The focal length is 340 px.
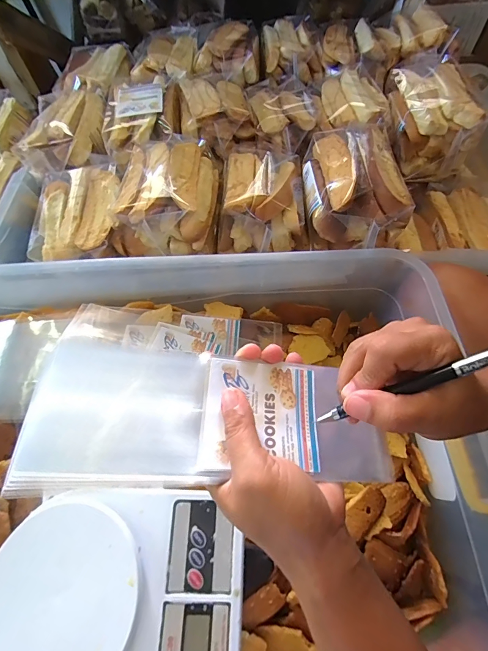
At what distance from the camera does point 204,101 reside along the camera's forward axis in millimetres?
507

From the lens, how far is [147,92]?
52.8 centimetres

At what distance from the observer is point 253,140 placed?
1.690 ft

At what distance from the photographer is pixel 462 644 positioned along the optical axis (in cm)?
35.0

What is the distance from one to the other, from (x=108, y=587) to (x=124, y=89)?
0.652 meters

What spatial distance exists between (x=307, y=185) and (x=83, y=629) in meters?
0.498

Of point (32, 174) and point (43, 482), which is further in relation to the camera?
point (32, 174)

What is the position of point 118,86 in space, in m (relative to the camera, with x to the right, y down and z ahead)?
(-0.210, -0.405, 0.552)

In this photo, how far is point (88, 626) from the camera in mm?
311

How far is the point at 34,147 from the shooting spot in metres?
0.497

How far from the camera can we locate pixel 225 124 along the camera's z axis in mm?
495

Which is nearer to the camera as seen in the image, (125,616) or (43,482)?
(43,482)

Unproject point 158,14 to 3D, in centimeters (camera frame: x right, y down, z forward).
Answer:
(-25.4, -92.5, 94.4)

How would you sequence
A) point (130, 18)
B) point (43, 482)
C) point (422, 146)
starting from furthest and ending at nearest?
point (130, 18)
point (422, 146)
point (43, 482)

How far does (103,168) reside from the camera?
0.497 meters

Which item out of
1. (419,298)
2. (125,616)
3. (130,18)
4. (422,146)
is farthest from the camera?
(130,18)

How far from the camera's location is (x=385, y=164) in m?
0.410

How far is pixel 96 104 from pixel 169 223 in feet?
1.086

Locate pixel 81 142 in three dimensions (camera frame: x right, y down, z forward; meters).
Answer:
(-0.246, -0.282, 0.512)

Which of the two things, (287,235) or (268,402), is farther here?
(287,235)

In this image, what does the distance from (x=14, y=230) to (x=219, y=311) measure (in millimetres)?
368

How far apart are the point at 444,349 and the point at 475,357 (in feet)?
0.056

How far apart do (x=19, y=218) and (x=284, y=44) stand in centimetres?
54.8
